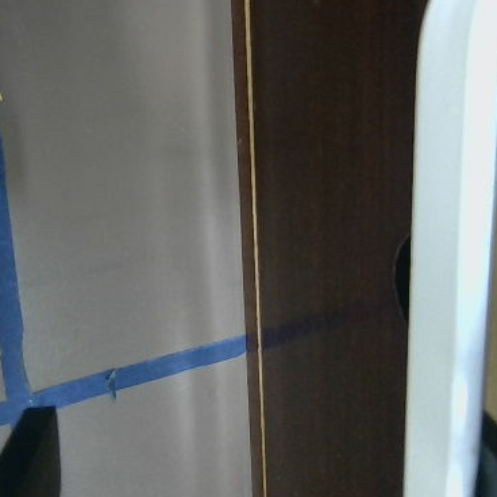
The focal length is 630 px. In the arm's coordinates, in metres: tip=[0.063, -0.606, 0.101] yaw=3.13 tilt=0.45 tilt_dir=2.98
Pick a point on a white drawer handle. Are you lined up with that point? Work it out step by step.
White drawer handle: pixel (450, 216)
Spot straight below the gripper: (112, 292)
Offset right in the picture ≈ 0.018 m
Offset up in the picture ≈ 0.059 m
Picture right, in the arm's axes = (cos(yaw), sin(yaw)) = (cos(3.13), sin(3.13)) = (-1.000, 0.012)
Picture up, in the arm's axes = (-sin(yaw), cos(yaw)) = (-0.012, -1.000)
Move = offset right × picture right + offset up × picture up = 0.018 × (-1.000, 0.012) + 0.059 × (-0.012, -1.000) = (-0.019, -0.059) m
Target = tip + move = (0.063, -0.606) + (-0.019, -0.059) = (0.044, -0.665) m
Distance to move = √((-0.019)² + (-0.059)²) = 0.062 m
Lined up (within 0.02 m)? 0.062 ≥ 0.02, so no
